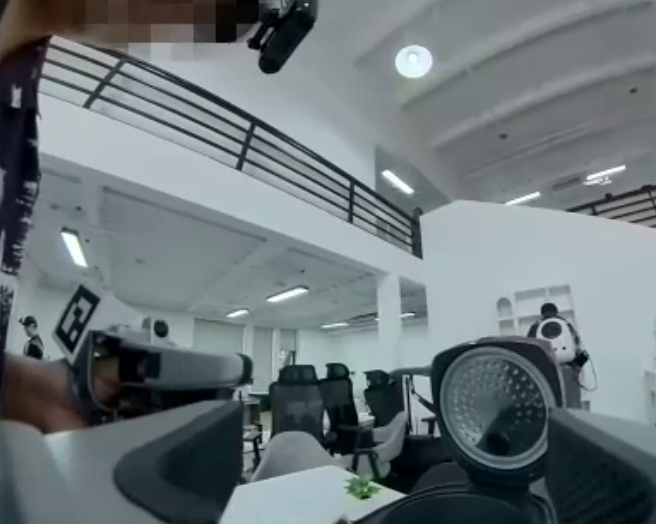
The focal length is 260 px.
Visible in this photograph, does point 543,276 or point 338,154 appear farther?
point 338,154

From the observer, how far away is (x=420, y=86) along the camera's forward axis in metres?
4.60

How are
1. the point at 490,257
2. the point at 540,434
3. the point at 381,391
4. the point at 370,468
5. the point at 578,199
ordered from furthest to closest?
the point at 578,199 > the point at 490,257 > the point at 381,391 > the point at 370,468 > the point at 540,434

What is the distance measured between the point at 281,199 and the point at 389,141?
10.257 feet

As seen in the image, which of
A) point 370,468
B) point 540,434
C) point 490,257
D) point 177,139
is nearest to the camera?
point 540,434

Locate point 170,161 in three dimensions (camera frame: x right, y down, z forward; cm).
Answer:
(-134.3, -83.6, 207.2)

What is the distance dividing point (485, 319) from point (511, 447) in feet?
10.41

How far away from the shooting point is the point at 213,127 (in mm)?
2583

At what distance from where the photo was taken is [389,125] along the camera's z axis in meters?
4.85

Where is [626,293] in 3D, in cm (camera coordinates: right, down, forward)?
(323.3, 27.7, 164.3)

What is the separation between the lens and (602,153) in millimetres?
4263

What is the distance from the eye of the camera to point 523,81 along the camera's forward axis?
12.505 feet

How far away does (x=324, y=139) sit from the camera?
3.82m

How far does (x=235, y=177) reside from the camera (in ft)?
7.95

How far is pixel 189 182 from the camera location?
7.058ft

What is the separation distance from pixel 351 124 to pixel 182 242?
3.22m

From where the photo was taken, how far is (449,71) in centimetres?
413.8

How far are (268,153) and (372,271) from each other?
2011 millimetres

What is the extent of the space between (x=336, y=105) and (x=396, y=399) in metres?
4.42

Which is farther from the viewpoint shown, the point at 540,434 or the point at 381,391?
the point at 381,391

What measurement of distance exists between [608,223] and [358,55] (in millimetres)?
4938

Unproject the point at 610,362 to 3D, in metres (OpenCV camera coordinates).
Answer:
(2.986, 1.058, 1.592)
